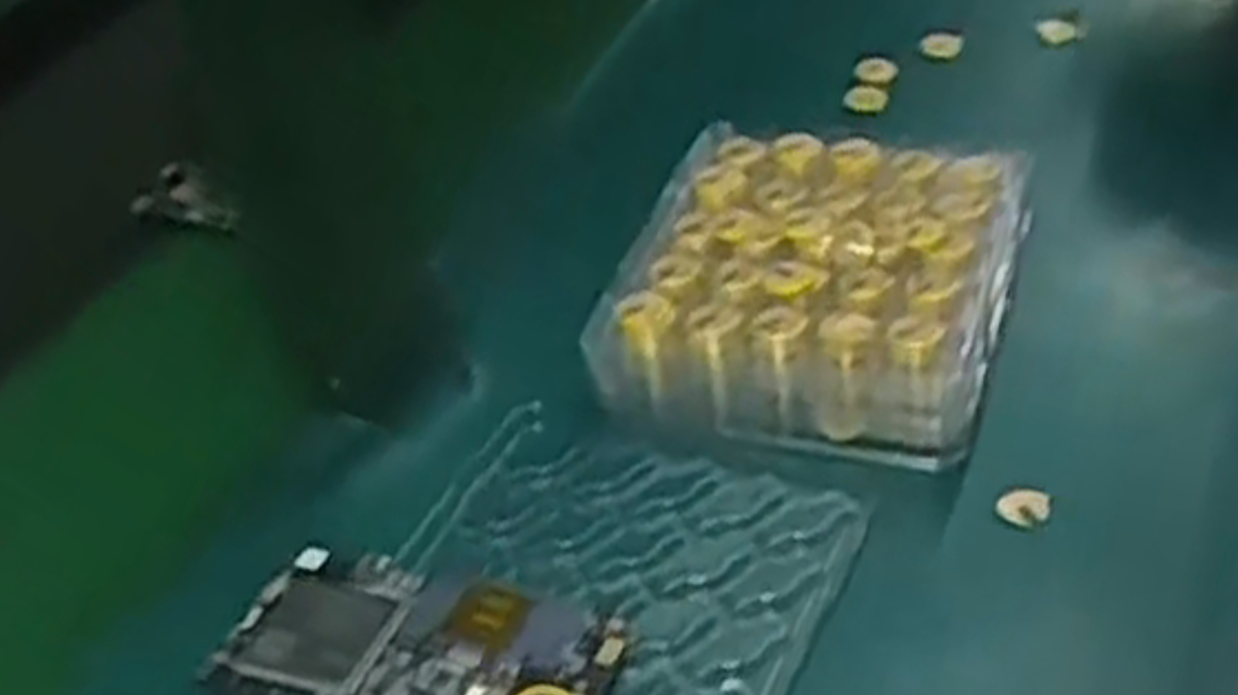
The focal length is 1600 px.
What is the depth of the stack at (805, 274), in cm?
63.2
